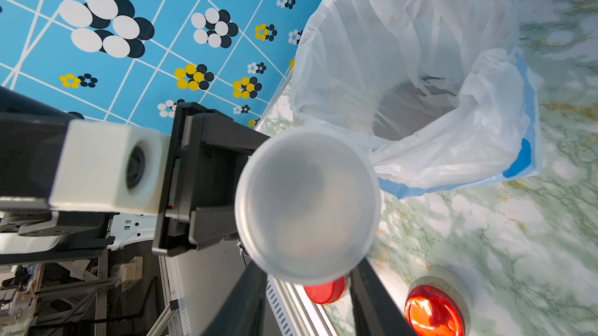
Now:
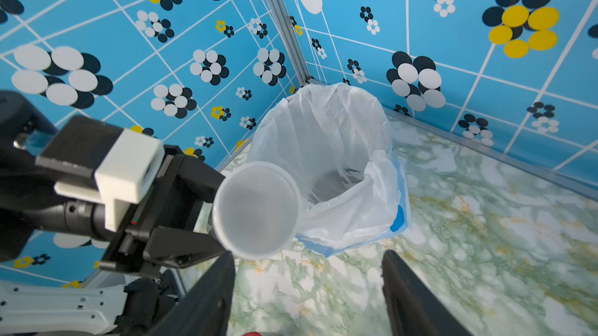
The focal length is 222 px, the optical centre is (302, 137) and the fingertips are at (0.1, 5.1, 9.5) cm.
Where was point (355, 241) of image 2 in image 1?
[441, 182]
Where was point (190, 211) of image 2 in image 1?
[235, 169]
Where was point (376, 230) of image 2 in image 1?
[473, 168]
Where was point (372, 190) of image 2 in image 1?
[472, 117]
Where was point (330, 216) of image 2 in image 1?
[403, 157]
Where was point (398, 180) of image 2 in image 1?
[524, 96]
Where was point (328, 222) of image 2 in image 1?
[400, 160]
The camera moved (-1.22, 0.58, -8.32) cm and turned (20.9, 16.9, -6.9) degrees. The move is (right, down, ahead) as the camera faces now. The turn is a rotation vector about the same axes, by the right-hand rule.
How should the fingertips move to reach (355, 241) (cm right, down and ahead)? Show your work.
Same point in image 1: (441, 182)
Lens distortion: small, but non-square pixels can throw off triangulation
Depth ≈ 31.1 cm
Right of the camera ≈ 7.5 cm
Down from the camera ≈ 13.8 cm
From the fingertips = (right, down, depth) - fingertips = (7.5, 13.8, 31.1) - (0.1, 5.1, 9.5) = (7.4, 8.7, 21.6) cm
Is that point where the fingertips would close? no
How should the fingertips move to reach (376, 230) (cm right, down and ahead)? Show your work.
Same point in image 1: (473, 168)
Lens distortion: small, but non-square pixels can throw off triangulation
Depth ≈ 29.1 cm
Right of the camera ≈ 9.7 cm
Down from the camera ≈ 11.5 cm
From the fingertips = (right, down, depth) - fingertips = (9.7, 11.5, 29.1) - (0.1, 5.1, 9.5) = (9.6, 6.4, 19.6) cm
Is that point where the fingertips would close? no
